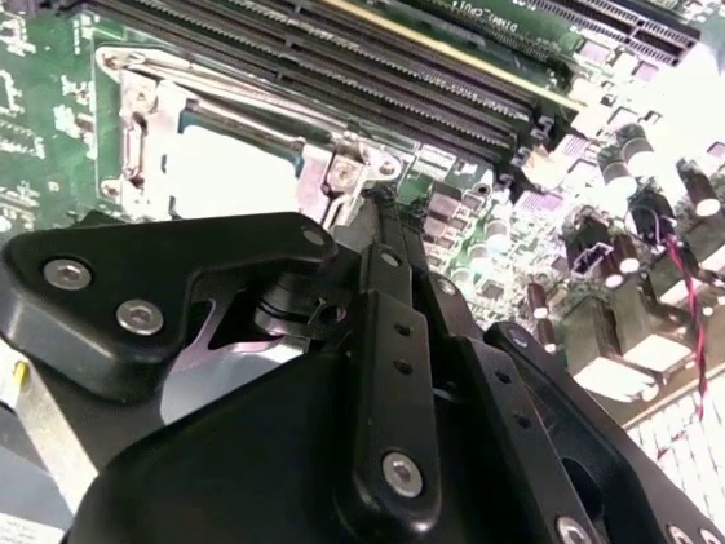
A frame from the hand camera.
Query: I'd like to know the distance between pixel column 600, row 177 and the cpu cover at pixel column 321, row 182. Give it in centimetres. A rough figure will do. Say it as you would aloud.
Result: Nine centimetres
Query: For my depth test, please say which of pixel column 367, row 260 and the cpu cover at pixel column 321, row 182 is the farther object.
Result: The cpu cover at pixel column 321, row 182
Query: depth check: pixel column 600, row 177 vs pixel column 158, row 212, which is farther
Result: Pixel column 158, row 212
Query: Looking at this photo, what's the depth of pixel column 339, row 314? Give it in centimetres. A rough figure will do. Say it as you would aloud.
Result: Eleven centimetres
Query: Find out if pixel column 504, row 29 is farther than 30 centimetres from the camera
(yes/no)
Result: No
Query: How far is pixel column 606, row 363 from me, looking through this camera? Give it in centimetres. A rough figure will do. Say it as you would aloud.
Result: Eighteen centimetres
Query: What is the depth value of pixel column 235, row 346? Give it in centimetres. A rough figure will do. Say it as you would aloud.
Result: Ten centimetres
